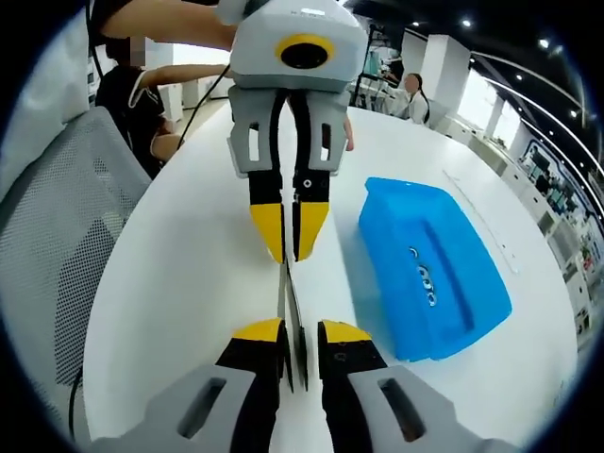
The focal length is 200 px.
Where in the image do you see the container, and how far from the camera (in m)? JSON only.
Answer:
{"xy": [453, 311], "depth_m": 0.145}

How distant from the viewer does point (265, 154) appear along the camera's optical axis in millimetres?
120

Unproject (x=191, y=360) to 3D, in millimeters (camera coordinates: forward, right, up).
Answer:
(102, -79, -92)

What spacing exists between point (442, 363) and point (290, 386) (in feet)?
0.430

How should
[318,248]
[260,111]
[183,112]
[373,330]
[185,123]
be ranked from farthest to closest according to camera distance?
1. [183,112]
2. [185,123]
3. [318,248]
4. [373,330]
5. [260,111]

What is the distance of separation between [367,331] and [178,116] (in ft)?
12.449

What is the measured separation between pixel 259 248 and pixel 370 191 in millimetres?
115

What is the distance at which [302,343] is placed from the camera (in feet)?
0.411

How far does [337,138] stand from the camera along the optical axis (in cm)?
12.5

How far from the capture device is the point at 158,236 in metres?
0.167

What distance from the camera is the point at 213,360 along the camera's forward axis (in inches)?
4.21

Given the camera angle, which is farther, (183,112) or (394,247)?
(183,112)

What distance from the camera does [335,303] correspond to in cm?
15.0

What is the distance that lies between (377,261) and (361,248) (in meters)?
0.025

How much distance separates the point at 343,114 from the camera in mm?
121

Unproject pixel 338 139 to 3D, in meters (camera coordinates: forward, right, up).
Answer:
(0.126, 0.024, 0.063)

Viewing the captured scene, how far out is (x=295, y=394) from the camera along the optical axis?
99mm

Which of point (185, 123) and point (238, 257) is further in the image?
point (185, 123)
